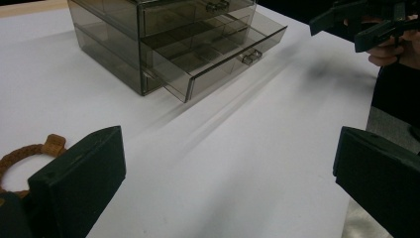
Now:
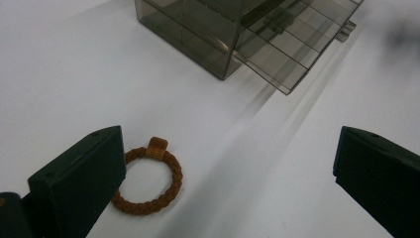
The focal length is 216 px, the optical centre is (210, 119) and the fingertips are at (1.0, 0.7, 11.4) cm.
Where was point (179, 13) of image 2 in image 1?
[114, 45]
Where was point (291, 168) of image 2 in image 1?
[188, 170]
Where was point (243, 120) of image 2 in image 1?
[153, 128]
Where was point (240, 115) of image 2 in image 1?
[151, 124]
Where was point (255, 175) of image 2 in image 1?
[149, 174]
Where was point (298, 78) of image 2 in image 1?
[187, 85]
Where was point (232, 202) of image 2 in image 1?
[118, 197]
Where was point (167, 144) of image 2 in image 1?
[65, 141]
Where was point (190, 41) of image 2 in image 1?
[121, 66]
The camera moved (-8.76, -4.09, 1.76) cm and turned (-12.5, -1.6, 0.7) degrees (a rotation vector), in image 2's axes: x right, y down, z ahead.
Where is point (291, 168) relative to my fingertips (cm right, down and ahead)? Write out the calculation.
Match in image 1: (188, 170)
Lens distortion: small
With the camera's turn undone = (188, 170) rotated by (12.5, 1.6, -0.7) degrees = (195, 122)
Disparity in x = 195 - 291 = -96 px
Pixels from centre = 195 - 210 = -15 px
Depth = (focal length · move right - pixels from centre · move ahead) / disparity = (216 · (-8.76) - (-15) · 1.76) / (-96) = (-1892.16 - (-26.4)) / (-96) = -1865.76 / (-96) = 19.4 cm
Right of the camera = (x - centre x) · depth / focal length = (291 - 210) · 19.4 / 216 = 7.3 cm
Down from the camera = (y - centre y) · depth / focal length = (168 - 119) · 19.4 / 216 = 4.4 cm
From the fingertips = (right, down, depth) - fingertips = (7.3, 4.4, 19.4) - (1.0, 0.7, 11.4) = (6.3, 3.7, 8.0) cm
If I closed now, would that point be between the fingertips? no
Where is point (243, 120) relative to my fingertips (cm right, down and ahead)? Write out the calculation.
Match in image 1: (153, 128)
Lens distortion: small
With the camera's turn undone = (153, 128) rotated by (12.5, 1.6, -0.7) degrees = (158, 81)
Disparity in x = 158 - 243 = -85 px
Pixels from centre = 158 - 210 = -52 px
Depth = (focal length · move right - pixels from centre · move ahead) / disparity = (216 · (-8.76) - (-52) · 1.76) / (-85) = (-1892.16 - (-91.52)) / (-85) = -1800.64 / (-85) = 21.2 cm
Right of the camera = (x - centre x) · depth / focal length = (243 - 210) · 21.2 / 216 = 3.2 cm
Down from the camera = (y - centre y) · depth / focal length = (120 - 119) · 21.2 / 216 = 0.1 cm
From the fingertips = (right, down, depth) - fingertips = (3.2, 0.1, 21.2) - (1.0, 0.7, 11.4) = (2.2, -0.6, 9.8) cm
If I closed now, would that point be between the fingertips? no
